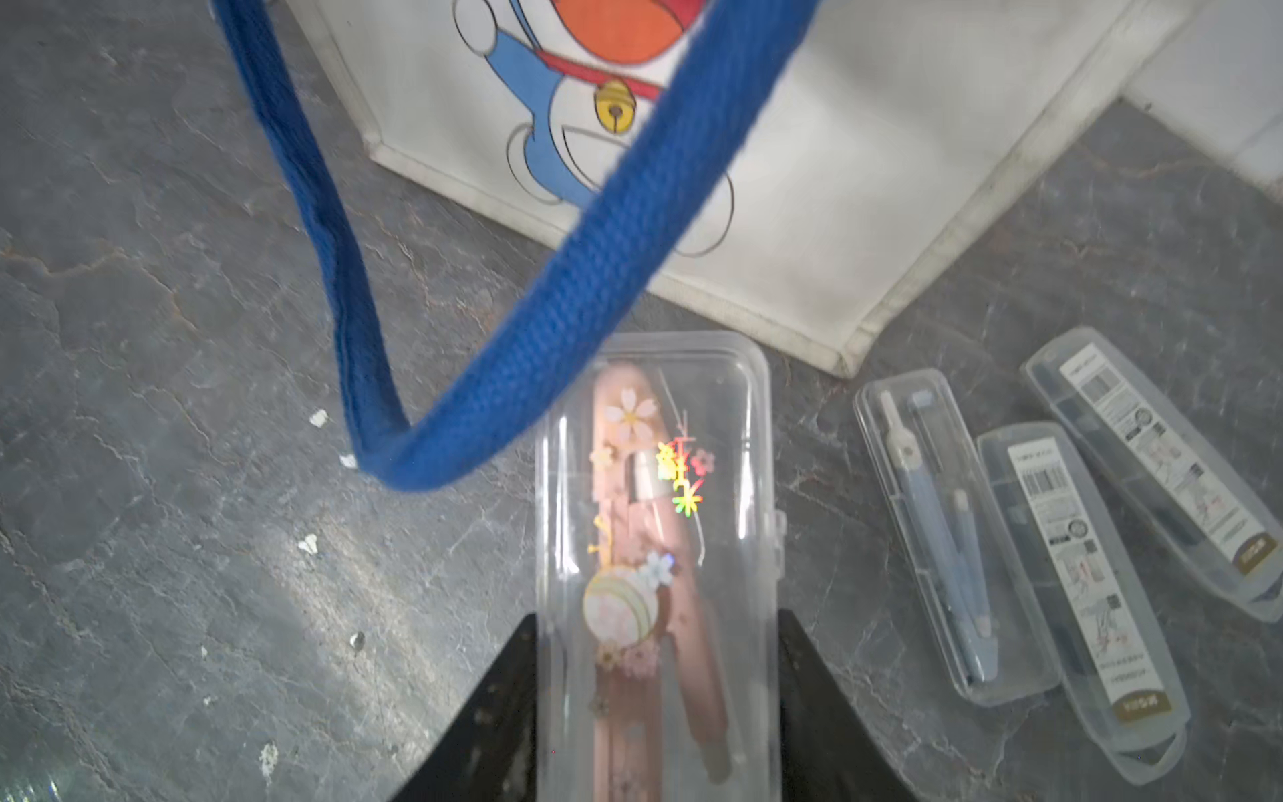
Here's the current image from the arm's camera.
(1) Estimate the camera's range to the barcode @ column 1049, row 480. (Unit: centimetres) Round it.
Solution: I'd say 22 cm.
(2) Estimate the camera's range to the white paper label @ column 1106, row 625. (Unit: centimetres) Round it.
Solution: I'd say 20 cm.
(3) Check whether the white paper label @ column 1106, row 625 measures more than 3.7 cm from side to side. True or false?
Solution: False.
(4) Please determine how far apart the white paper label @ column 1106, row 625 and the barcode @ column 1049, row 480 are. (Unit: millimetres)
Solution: About 60 mm apart.
